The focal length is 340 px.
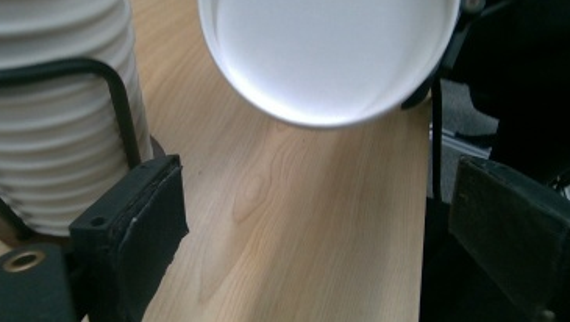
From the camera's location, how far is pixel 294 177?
0.268 metres

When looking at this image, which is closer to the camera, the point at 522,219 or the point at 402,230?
the point at 522,219

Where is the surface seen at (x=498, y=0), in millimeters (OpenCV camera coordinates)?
(88, -66, 138)

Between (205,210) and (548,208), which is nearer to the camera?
(548,208)

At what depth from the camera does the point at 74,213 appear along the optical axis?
17.9cm

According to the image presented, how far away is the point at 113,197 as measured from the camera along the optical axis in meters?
0.075

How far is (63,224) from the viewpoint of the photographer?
0.184 meters

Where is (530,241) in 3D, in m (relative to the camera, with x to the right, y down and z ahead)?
(0.047, 0.015, 0.065)

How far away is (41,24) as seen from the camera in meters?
0.108

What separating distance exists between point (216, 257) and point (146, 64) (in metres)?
0.206

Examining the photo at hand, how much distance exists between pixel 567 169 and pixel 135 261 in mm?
468

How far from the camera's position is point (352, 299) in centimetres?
21.5

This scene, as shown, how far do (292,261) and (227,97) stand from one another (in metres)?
0.164

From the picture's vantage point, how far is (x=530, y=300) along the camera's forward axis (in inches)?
2.58

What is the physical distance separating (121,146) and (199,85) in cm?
15.9

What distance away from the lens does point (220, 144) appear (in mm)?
276

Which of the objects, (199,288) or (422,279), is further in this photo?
(422,279)

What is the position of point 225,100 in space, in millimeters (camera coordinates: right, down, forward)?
(-55, -55, 310)

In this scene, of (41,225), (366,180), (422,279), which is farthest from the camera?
(366,180)

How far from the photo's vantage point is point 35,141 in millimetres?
137

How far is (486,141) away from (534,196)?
141.4 centimetres

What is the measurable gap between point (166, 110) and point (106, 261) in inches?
9.52

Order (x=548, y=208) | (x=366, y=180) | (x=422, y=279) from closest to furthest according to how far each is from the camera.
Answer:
(x=548, y=208)
(x=422, y=279)
(x=366, y=180)
